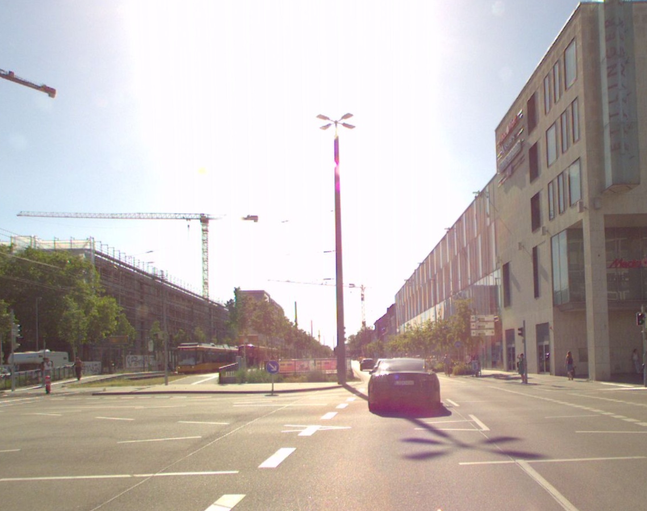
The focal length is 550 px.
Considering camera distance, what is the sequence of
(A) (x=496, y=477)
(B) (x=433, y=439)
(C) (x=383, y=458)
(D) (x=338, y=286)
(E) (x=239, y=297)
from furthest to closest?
(E) (x=239, y=297)
(D) (x=338, y=286)
(B) (x=433, y=439)
(C) (x=383, y=458)
(A) (x=496, y=477)

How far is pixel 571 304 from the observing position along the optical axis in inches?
1282

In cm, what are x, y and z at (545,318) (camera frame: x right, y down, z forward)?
(1528, 419, 3601)

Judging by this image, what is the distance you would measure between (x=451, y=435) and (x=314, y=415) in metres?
5.02

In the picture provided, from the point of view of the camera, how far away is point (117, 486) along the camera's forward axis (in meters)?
6.62

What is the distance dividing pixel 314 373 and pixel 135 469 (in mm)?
27465

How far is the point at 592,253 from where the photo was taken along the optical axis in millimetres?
29467

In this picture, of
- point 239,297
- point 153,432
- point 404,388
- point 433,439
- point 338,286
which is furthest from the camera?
point 239,297

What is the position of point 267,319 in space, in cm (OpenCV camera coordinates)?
(-435, 539, 4621)

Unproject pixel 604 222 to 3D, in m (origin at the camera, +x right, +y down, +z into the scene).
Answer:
(15.71, -1.81, 29.71)

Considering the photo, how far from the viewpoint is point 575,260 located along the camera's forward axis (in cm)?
3270

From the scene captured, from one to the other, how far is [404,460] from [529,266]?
35237 mm

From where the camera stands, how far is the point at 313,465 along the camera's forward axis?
23.6ft

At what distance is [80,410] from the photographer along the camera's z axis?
17.2 metres

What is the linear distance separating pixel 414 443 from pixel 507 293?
39.8 meters

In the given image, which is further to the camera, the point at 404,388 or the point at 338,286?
the point at 338,286

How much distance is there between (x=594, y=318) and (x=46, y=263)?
70244 millimetres

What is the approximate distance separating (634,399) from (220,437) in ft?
41.1

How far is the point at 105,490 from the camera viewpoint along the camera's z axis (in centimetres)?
635

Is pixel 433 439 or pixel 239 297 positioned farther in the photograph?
pixel 239 297

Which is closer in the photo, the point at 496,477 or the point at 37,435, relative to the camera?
the point at 496,477

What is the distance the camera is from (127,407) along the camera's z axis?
17969 millimetres

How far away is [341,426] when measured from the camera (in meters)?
11.2
